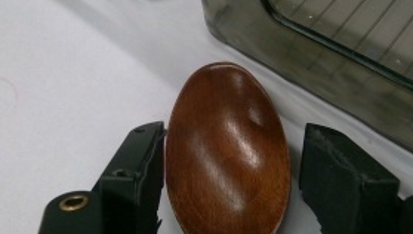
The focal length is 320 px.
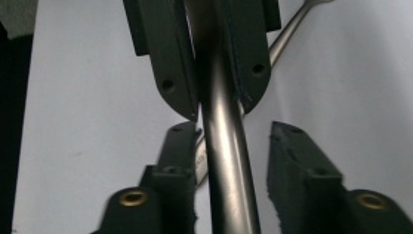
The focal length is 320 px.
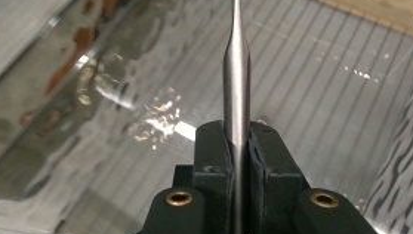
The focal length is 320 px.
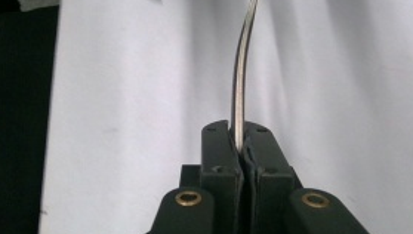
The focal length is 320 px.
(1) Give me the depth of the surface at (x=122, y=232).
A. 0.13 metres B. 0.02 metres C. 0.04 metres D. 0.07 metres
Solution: A
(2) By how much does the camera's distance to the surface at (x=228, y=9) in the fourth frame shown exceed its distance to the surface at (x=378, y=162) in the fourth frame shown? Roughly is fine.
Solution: 0.03 metres
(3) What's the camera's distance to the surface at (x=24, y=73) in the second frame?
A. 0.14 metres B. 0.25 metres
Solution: B
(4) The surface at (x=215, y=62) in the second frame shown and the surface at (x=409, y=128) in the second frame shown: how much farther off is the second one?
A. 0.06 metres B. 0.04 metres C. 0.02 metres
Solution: A
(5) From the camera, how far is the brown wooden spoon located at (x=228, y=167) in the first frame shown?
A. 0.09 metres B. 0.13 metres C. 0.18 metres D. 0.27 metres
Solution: A
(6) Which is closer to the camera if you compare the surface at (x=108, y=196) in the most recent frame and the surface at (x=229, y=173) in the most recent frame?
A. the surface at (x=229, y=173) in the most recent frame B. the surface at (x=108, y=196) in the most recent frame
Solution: A
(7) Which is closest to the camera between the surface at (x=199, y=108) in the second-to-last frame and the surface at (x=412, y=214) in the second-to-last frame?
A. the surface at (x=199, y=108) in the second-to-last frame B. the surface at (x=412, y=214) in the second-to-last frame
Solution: B
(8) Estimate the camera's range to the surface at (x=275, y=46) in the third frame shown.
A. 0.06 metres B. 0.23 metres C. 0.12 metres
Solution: B
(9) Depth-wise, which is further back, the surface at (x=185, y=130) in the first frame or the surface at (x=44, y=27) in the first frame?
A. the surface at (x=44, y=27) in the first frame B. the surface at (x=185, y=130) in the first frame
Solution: A
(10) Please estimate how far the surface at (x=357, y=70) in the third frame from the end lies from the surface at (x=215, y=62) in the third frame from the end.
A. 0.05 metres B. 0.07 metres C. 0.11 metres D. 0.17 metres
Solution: C
